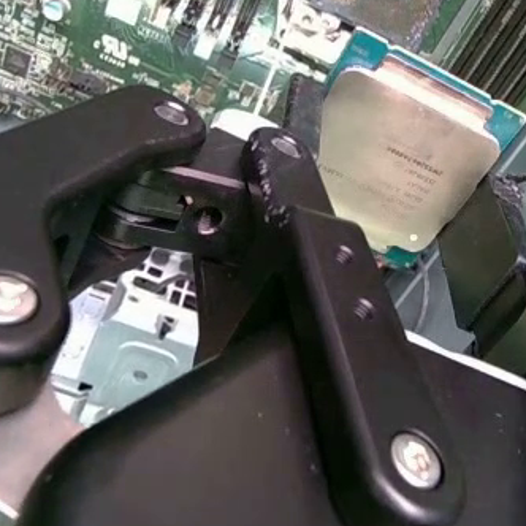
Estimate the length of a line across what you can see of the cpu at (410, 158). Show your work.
Actual size ~ 4.3 cm
Endpoints: (322, 105), (472, 195)
Size in pixels = sqrt((472 - 322)**2 + (195 - 105)**2) = 175 px
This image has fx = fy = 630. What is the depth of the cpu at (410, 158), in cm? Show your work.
Distance from the camera = focal length * actual size / size in pixels = 630 * 4.3 / 175 = 15.5 cm
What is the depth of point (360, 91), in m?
0.136
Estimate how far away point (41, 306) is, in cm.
6.1
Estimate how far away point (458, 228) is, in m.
0.152
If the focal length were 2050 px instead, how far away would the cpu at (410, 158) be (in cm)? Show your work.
Distance from the camera = focal length * actual size / size in pixels = 2050 * 4.3 / 175 = 50.4 cm
